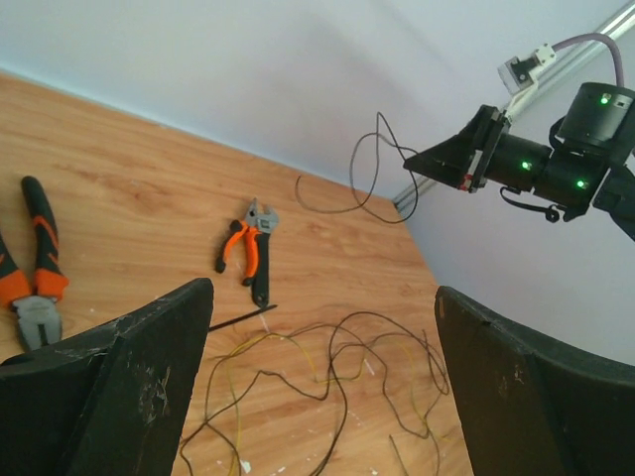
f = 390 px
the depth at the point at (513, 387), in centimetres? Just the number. 8.6
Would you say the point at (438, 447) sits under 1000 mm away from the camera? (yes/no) yes
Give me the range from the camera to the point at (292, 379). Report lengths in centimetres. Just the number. 46.8
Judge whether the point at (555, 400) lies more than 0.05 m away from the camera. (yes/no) yes
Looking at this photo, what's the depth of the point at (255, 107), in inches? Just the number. 25.7
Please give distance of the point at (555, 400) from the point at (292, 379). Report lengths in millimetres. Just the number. 428
